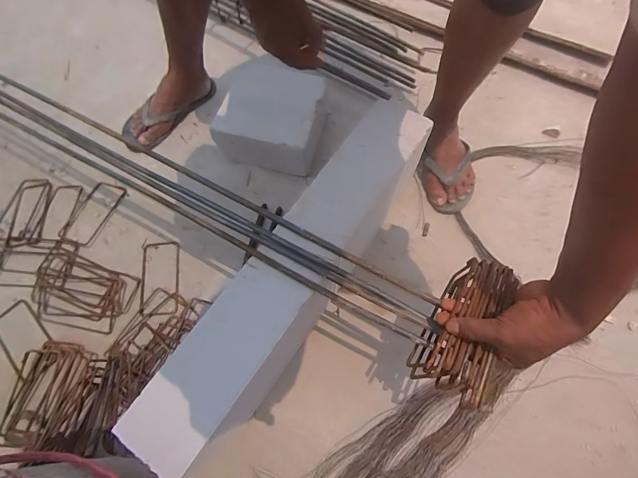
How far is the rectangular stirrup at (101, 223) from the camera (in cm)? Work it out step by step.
Edges: (110, 183), (68, 243)
Real size: about 15.7 cm
Size in pixels = sqrt((110 - 68)^2 + (243 - 183)^2) = 73 px
Focal length: about 360 px
Depth = focal length * real size / size in pixels = 360 * 15.7 / 73 = 77.4 cm
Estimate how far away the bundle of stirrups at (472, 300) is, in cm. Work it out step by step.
Edges: (498, 262), (441, 387)
Real size: about 16.8 cm
Size in pixels = sqrt((498 - 441)^2 + (387 - 262)^2) = 137 px
Depth = focal length * real size / size in pixels = 360 * 16.8 / 137 = 44.1 cm
